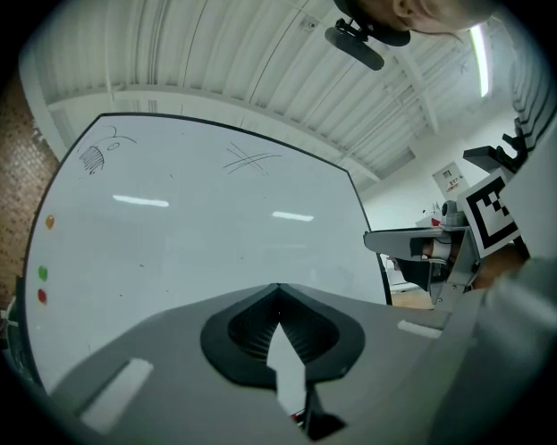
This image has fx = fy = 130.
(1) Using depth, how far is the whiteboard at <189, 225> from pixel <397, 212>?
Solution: Roughly 3.690 m
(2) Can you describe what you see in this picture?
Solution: A wide-angle view looks up past gripper parts at a mostly blank whiteboard with a few dark scribbles and colored round magnets, under a white ribbed ceiling, with part of a person's head at the top.
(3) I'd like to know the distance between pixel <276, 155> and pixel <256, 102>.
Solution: Roughly 1.355 m
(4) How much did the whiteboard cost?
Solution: I can't tell from the photo.
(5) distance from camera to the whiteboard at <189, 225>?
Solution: Roughly 0.248 m
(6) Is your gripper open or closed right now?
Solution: I can't tell for sure from this view whether it's open or closed.
